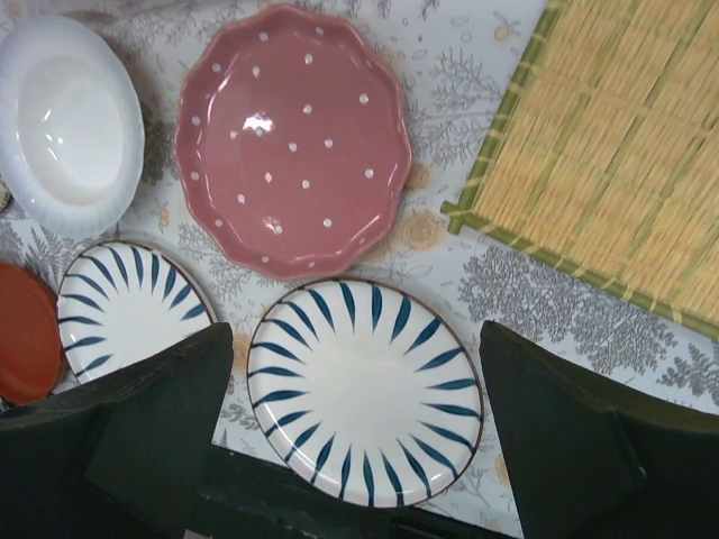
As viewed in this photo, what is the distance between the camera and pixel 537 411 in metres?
0.100

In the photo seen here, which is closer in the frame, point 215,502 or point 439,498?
point 439,498

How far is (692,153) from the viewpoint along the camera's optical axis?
0.256 meters

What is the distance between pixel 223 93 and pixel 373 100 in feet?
0.412

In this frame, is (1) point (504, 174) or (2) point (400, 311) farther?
(2) point (400, 311)

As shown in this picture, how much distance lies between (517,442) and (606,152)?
0.226 meters

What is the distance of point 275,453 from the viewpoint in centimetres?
42.3

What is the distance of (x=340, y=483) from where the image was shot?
389 mm

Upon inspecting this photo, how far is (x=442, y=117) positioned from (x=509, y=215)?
0.270 ft

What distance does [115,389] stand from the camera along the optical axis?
0.286 ft

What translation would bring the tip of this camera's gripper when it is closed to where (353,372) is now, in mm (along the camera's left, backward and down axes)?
(4, -216, 62)

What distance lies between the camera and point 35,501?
0.201 feet

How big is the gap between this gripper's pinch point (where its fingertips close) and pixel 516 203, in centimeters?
18.6

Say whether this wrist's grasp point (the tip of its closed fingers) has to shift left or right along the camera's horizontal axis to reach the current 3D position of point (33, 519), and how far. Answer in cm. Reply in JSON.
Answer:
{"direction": "left", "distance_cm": 4.5}

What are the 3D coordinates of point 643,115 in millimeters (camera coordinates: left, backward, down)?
(-169, -260, -95)

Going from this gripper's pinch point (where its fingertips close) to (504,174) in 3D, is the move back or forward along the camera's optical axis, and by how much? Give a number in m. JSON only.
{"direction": "forward", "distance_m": 0.137}

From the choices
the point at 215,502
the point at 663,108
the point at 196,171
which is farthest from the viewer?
the point at 215,502

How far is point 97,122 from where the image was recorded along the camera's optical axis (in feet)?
1.272

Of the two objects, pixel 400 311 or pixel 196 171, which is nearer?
pixel 400 311

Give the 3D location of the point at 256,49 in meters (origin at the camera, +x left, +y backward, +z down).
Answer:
(0.077, -0.328, -0.168)

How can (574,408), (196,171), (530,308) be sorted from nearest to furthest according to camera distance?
(574,408)
(530,308)
(196,171)

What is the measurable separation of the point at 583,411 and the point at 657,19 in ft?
0.890

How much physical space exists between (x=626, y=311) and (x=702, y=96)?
13.5cm

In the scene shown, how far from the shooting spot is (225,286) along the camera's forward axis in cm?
39.8

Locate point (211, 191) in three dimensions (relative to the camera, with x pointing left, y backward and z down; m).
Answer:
(0.124, -0.369, -0.070)

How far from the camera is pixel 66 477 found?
0.214 ft

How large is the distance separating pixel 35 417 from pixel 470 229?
283 mm
